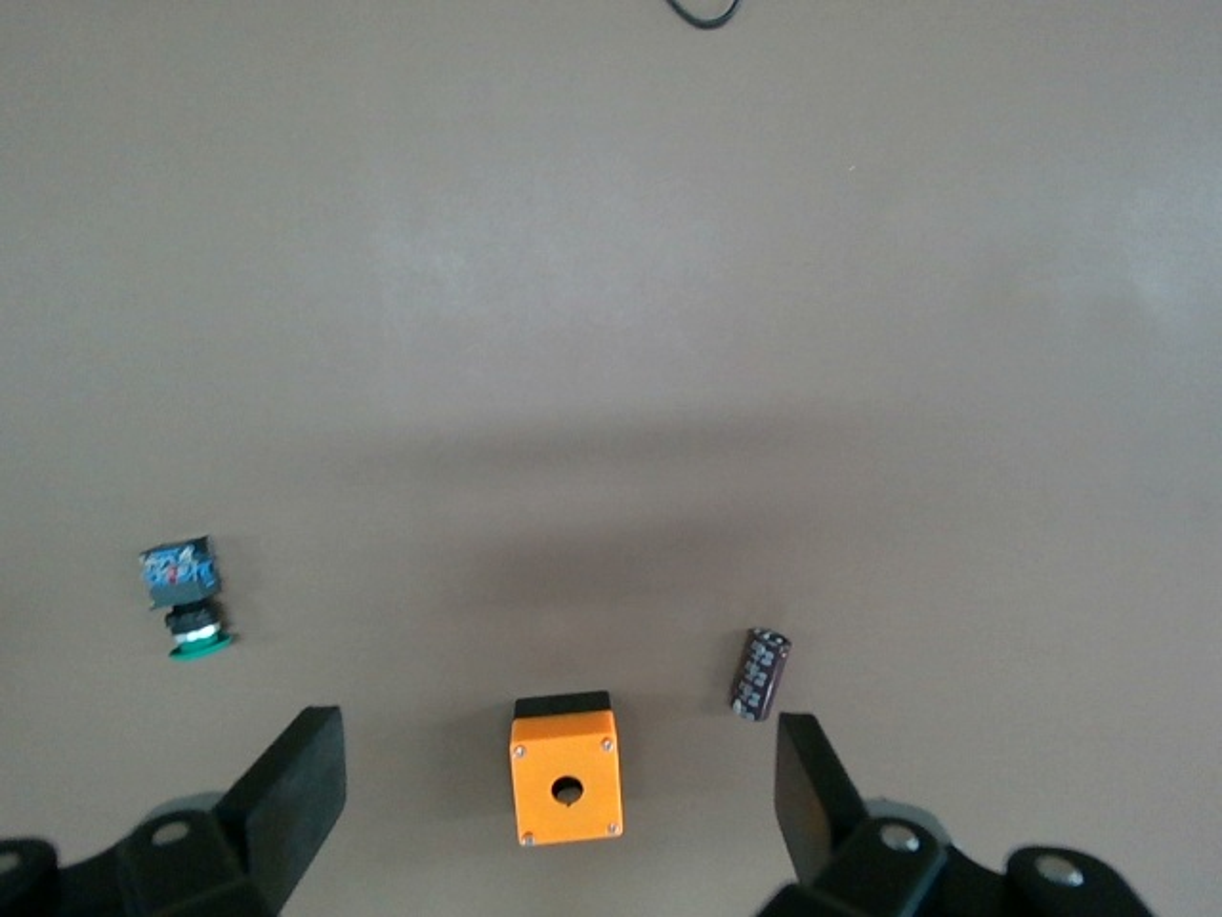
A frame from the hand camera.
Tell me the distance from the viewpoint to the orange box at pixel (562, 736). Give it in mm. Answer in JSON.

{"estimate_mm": 497}

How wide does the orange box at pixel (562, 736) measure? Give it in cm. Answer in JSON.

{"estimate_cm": 7.1}

